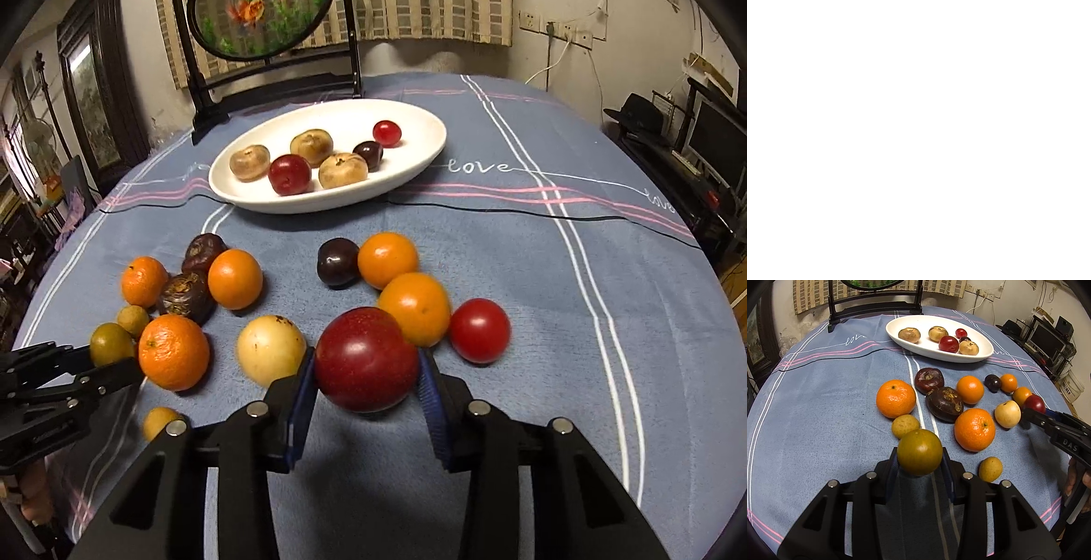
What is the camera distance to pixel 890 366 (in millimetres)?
199

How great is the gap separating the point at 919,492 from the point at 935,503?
20mm

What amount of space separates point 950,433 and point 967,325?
47.2 cm

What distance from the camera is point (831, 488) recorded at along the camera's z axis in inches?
2.30

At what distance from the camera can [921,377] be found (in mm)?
173

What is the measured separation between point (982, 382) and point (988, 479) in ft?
0.559

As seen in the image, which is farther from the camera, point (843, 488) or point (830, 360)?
point (830, 360)

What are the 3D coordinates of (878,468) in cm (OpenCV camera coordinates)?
(-2.9, 3.8, 8.8)

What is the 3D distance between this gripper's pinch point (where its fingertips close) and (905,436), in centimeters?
3.3

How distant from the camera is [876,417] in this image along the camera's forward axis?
0.149 metres

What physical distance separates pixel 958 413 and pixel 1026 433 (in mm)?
133

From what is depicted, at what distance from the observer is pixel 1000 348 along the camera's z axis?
12.50 inches

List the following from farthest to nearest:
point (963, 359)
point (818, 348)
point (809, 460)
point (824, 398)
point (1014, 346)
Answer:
point (1014, 346)
point (818, 348)
point (963, 359)
point (824, 398)
point (809, 460)

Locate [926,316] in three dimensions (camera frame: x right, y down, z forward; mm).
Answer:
(23, -303, 319)

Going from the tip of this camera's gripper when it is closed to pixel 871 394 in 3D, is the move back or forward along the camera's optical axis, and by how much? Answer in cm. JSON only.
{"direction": "forward", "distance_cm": 3.6}

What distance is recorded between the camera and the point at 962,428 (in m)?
0.120

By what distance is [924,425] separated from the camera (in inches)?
5.97

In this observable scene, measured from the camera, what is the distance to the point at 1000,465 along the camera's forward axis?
0.109 metres

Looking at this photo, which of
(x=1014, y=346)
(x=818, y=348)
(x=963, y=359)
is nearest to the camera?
(x=963, y=359)

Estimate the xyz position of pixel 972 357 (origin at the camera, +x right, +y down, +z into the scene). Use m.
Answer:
(0.091, -0.099, 0.194)

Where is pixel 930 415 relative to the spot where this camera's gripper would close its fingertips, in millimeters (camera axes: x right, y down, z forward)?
(15, -36, 29)

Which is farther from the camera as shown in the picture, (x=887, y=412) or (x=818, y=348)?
(x=818, y=348)

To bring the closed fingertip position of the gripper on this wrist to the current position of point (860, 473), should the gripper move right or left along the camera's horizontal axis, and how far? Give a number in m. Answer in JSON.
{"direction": "left", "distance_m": 0.056}

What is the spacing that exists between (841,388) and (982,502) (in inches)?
8.11

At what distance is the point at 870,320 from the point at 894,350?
0.885ft

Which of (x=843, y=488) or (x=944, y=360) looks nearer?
(x=843, y=488)

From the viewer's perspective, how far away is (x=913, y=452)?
0.094 m
